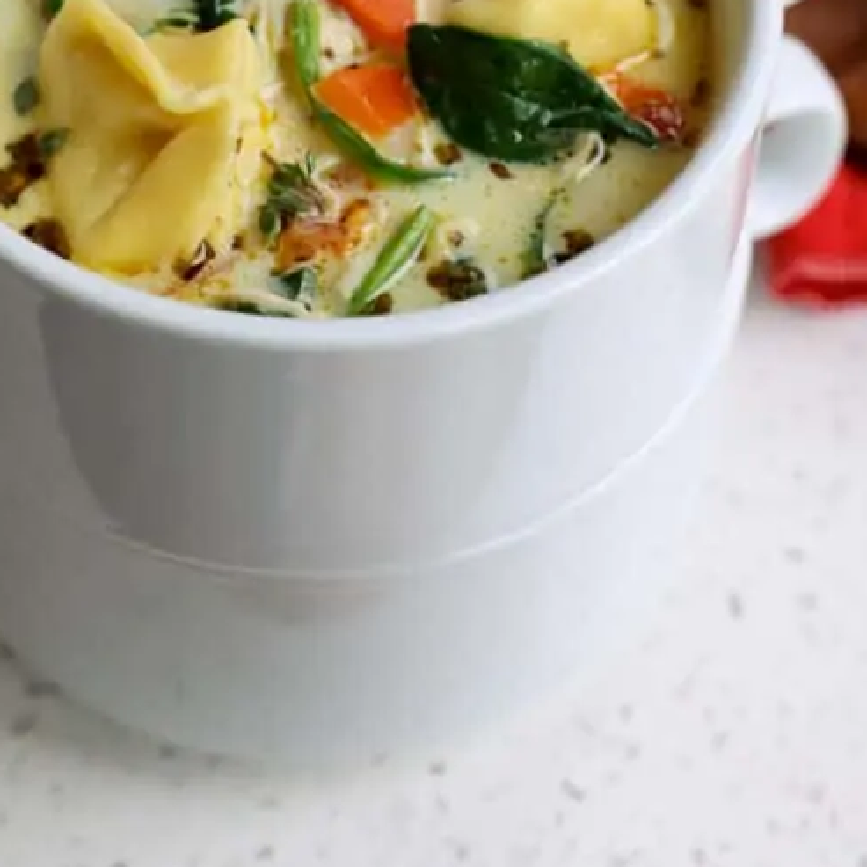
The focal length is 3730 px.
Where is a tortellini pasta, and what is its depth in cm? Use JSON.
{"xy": [145, 136], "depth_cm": 44.5}
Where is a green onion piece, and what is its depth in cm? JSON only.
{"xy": [333, 122], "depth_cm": 45.0}
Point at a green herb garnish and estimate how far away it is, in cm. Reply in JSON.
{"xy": [512, 95], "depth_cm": 44.6}
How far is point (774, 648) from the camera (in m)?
0.508
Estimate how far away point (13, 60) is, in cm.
46.3
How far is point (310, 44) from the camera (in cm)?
45.7
